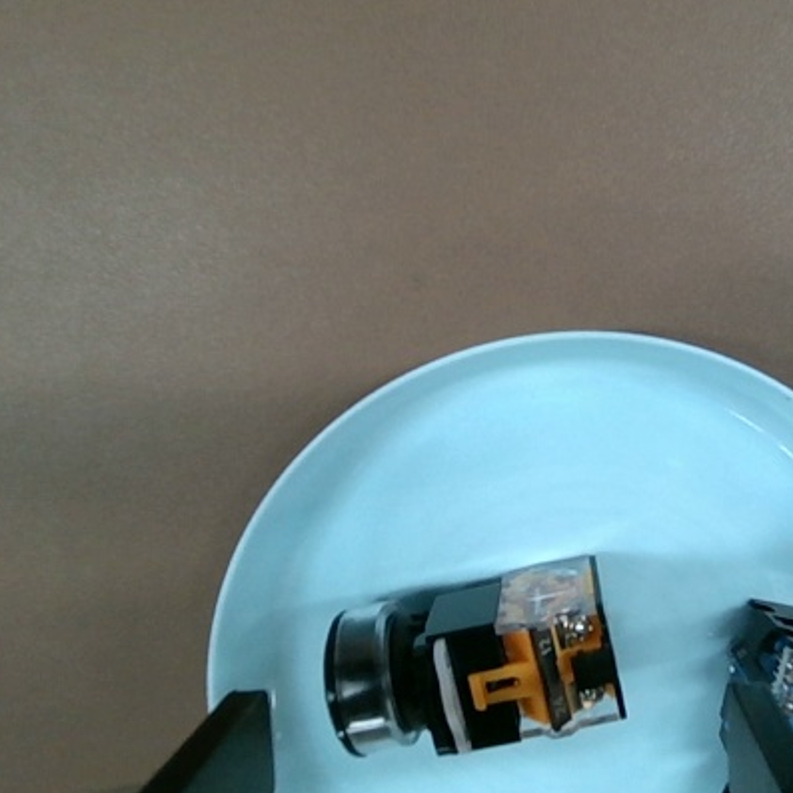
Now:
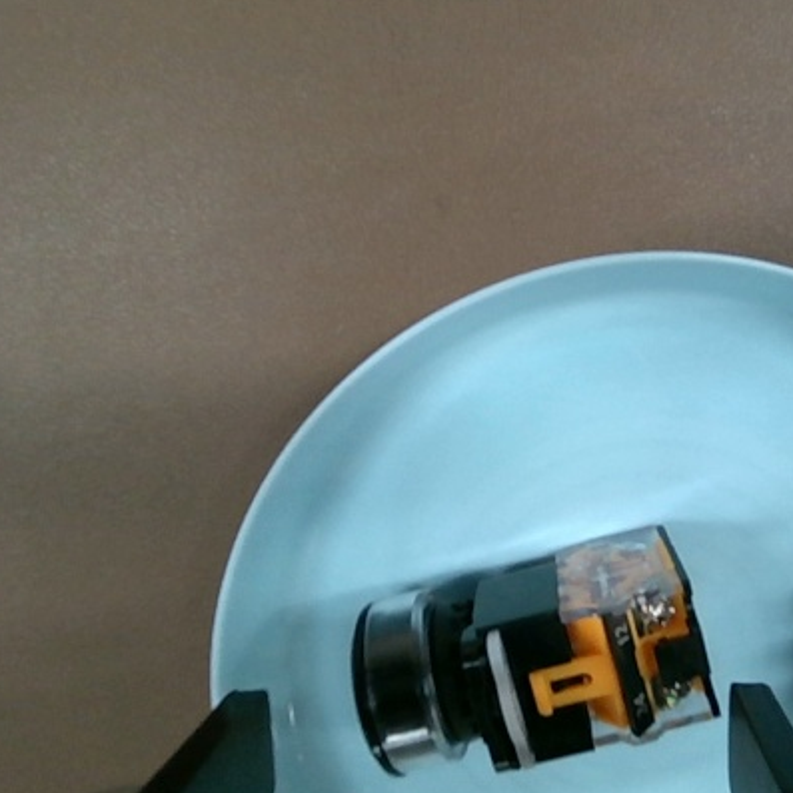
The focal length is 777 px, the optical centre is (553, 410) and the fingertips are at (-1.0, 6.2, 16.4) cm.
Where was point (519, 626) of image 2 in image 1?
[461, 635]
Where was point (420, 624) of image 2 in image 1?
[382, 630]
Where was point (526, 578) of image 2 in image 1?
[474, 595]
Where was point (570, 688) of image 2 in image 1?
[502, 688]
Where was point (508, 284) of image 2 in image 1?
[468, 353]
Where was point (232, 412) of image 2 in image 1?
[236, 444]
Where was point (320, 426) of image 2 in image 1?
[308, 462]
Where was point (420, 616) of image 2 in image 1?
[383, 623]
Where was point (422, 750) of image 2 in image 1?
[379, 735]
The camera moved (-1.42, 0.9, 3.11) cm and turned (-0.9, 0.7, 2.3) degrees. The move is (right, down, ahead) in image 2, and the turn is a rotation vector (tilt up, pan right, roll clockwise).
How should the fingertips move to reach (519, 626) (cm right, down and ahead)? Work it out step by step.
Same point in image 1: (461, 635)
Lens distortion: small
With the camera's turn undone = (461, 635) rotated by (0.9, -0.7, -2.3) degrees = (461, 626)
Parallax in x = 461 − 519 = -58 px
Pixels from centre = 461 − 553 = -92 px
Depth = (focal length × move right − pixels from centre × move ahead) / parallax = (777 × (-1.42) − (-92) × 3.11) / (-58) = (-1103.34 − (-286.12)) / (-58) = -817.22 / (-58) = 14.1 cm
Right of the camera = (x − centre x) × depth / focal length = (519 − 553) × 14.1 / 777 = -0.6 cm
Down from the camera = (y − centre y) × depth / focal length = (626 − 410) × 14.1 / 777 = 3.9 cm
From the fingertips = (right, down, depth) − fingertips = (-0.6, 3.9, 14.1) − (-1.0, 6.2, 16.4) = (0.4, -2.3, -2.3) cm
Between the fingers? no
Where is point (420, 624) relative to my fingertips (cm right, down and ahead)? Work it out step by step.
Same point in image 1: (382, 630)
Lens distortion: small
With the camera's turn undone = (382, 630) rotated by (0.9, -0.7, -2.3) degrees = (382, 624)
Parallax in x = 382 − 420 = -38 px
Pixels from centre = 382 − 553 = -171 px
Depth = (focal length × move right − pixels from centre × move ahead) / parallax = (777 × (-1.42) − (-171) × 3.11) / (-38) = (-1103.34 − (-531.81)) / (-38) = -571.53 / (-38) = 15.0 cm
Right of the camera = (x − centre x) × depth / focal length = (420 − 553) × 15.0 / 777 = -2.6 cm
Down from the camera = (y − centre y) × depth / focal length = (624 − 410) × 15.0 / 777 = 4.1 cm
From the fingertips = (right, down, depth) − fingertips = (-2.6, 4.1, 15.0) − (-1.0, 6.2, 16.4) = (-1.6, -2.1, -1.4) cm
Between the fingers? no
